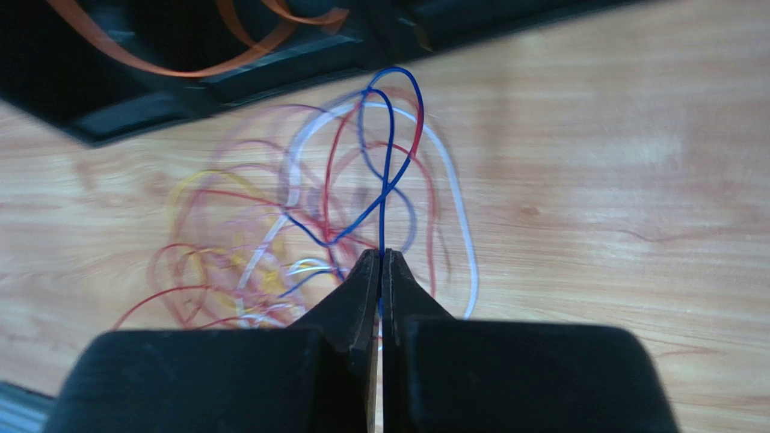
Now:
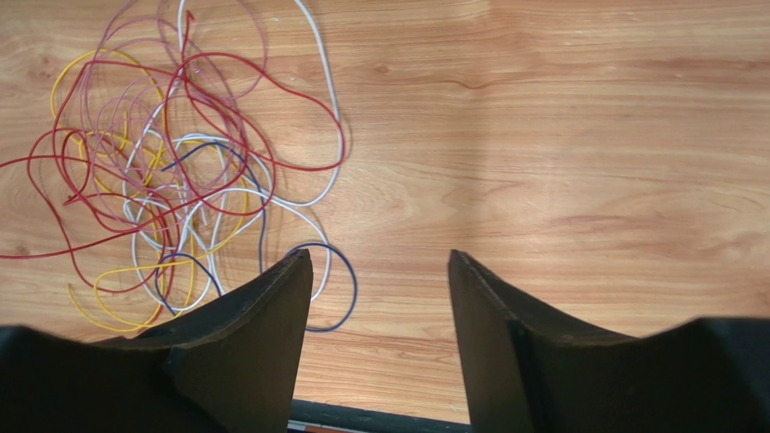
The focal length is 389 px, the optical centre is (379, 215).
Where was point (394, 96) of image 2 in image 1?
[545, 241]
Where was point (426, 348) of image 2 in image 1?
out of view
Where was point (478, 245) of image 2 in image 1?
hidden
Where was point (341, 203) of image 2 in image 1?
hidden
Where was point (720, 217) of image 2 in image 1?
out of view
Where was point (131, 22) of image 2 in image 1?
[241, 145]
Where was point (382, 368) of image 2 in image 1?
out of view
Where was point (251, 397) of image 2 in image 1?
on the gripper
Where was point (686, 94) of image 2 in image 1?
out of view
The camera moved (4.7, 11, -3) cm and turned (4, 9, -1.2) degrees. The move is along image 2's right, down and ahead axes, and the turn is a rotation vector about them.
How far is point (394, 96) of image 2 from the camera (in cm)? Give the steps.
Match in image 1: (545, 241)
Lens distortion: small
Without the rotation = (545, 241) rotated by (-4, -9, 1.2) degrees = (477, 269)
Disparity in y = 269 - 96 = 173 px
Pixels from centre = 269 - 215 = 54 px
Depth = (focal length * move down - pixels from centre * move ahead) / disparity = (389 * 11 - 54 * (-3)) / 173 = (4279 - (-162)) / 173 = 4441 / 173 = 25.7 cm
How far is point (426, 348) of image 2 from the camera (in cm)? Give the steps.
Match in image 1: out of view, so can't triangulate
Depth by eye ≈ 29.0 cm
